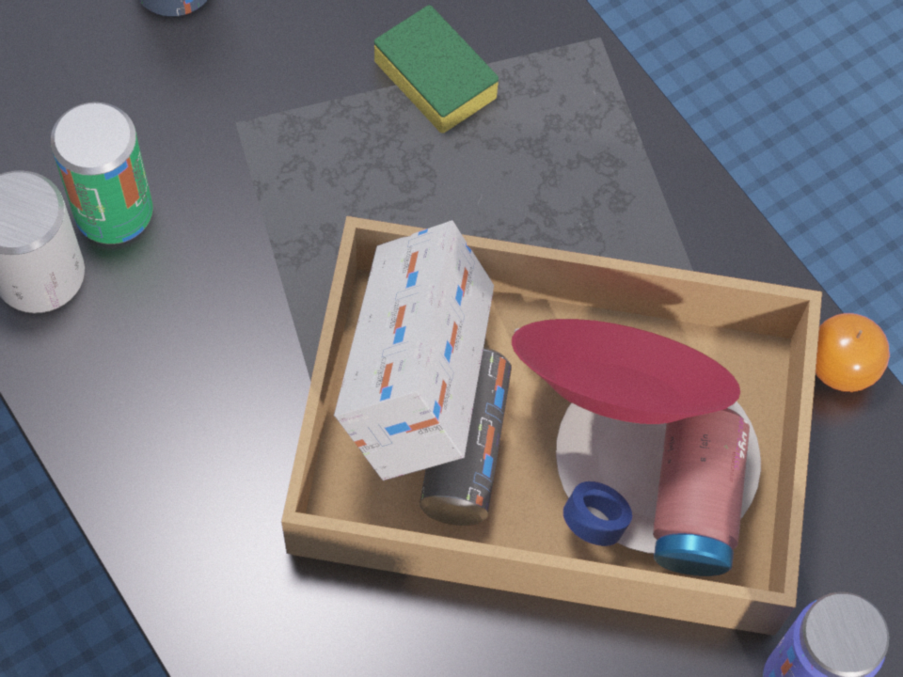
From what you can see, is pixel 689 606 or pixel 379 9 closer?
pixel 689 606

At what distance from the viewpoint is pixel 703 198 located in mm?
1535

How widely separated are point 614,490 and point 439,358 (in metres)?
0.18

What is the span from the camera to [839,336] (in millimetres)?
1421

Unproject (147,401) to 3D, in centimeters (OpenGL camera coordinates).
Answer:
(-24.3, -5.0, -143.9)

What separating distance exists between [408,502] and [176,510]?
0.594 feet

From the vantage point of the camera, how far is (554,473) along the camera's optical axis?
1.42 metres

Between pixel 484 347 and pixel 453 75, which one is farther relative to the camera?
pixel 453 75

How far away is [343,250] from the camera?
4.649ft

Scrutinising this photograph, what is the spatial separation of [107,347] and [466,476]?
12.62 inches

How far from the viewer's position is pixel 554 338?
1.40m

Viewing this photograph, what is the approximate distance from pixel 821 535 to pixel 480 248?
1.149ft

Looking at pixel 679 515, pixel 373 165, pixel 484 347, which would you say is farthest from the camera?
pixel 373 165

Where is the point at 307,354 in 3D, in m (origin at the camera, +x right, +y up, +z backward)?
(-0.117, -0.013, -1.460)

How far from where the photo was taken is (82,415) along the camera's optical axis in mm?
1432

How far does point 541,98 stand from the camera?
1.57 meters

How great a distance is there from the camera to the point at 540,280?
1.46m

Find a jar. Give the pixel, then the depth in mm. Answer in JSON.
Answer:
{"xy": [832, 640], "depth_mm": 1230}
